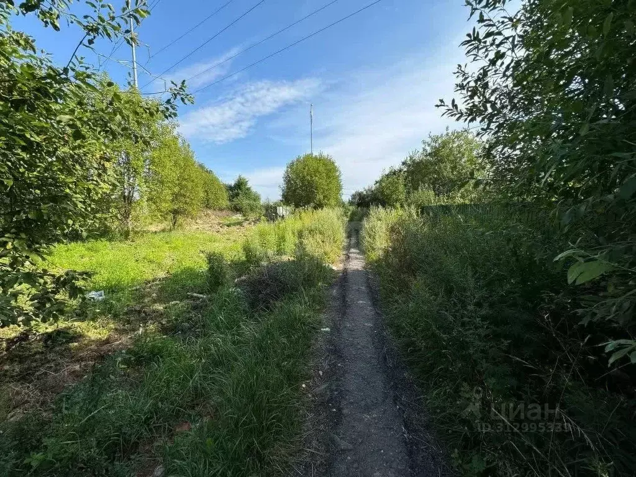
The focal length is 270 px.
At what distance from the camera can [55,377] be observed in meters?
2.79

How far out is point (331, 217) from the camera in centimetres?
1238

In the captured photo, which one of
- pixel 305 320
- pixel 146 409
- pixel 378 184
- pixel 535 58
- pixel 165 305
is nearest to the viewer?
pixel 535 58

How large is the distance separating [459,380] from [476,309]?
56cm

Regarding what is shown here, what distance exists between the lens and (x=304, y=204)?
2052 cm

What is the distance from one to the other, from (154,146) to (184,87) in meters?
12.3

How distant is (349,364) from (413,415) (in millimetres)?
873

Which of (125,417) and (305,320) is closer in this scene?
(125,417)

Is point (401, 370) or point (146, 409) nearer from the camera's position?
point (146, 409)

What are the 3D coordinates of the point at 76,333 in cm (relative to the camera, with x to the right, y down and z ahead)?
(-335, 132, 368)

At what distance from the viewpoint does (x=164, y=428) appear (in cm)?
226

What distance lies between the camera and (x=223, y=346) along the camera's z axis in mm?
3035

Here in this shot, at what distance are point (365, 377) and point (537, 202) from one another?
222 centimetres

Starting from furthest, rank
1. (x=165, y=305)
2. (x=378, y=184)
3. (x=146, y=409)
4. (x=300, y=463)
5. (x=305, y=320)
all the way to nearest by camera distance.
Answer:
(x=378, y=184) → (x=165, y=305) → (x=305, y=320) → (x=146, y=409) → (x=300, y=463)

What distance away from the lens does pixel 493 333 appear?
2.06 meters

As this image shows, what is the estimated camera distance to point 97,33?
5.93 feet

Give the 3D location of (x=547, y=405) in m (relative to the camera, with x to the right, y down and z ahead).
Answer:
(1.34, 0.98, 1.55)

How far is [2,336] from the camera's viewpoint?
3518 mm

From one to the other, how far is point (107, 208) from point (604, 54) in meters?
11.7

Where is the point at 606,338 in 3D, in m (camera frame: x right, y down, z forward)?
(1.71, 0.60, 1.58)

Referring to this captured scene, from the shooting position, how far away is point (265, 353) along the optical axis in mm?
2863

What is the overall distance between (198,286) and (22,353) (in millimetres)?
2645

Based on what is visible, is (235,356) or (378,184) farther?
(378,184)
